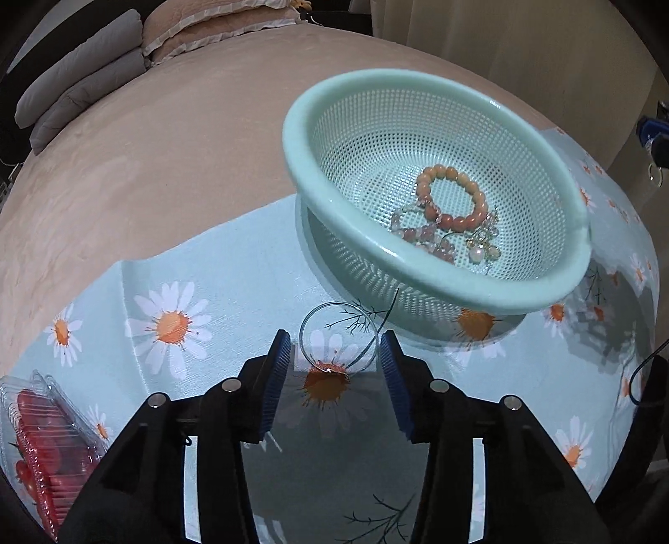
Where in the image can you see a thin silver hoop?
[337, 339]

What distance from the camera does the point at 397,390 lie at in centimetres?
8.7

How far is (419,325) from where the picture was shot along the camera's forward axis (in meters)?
0.148

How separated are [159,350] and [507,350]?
224 mm

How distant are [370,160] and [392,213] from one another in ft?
0.195

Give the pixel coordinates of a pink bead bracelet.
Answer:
(422, 237)

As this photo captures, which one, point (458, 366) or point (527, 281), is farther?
point (458, 366)

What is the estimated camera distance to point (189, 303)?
142mm

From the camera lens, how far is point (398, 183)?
200mm

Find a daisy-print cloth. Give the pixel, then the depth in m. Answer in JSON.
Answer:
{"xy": [209, 293], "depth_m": 0.147}

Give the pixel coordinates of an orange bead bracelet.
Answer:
(454, 195)

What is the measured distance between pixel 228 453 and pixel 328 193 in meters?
0.093

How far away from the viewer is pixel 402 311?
152mm

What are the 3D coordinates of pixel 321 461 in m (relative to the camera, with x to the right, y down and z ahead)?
(-0.006, 0.099, 0.109)

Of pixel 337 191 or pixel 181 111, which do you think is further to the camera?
pixel 181 111

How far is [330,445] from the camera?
113 millimetres

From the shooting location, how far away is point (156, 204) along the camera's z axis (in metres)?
0.182

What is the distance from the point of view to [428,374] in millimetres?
85

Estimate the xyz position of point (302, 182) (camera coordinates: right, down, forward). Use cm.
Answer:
(-1.3, -3.7, 10.1)

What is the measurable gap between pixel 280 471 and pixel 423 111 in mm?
286

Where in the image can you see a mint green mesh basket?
[418, 268]

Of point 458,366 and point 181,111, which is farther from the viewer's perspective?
point 181,111
